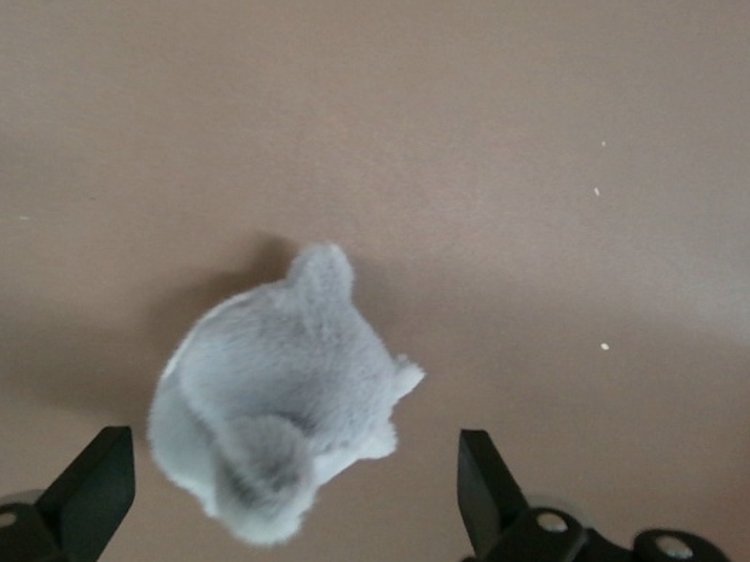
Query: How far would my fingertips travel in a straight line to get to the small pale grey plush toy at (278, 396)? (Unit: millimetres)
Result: about 26 millimetres
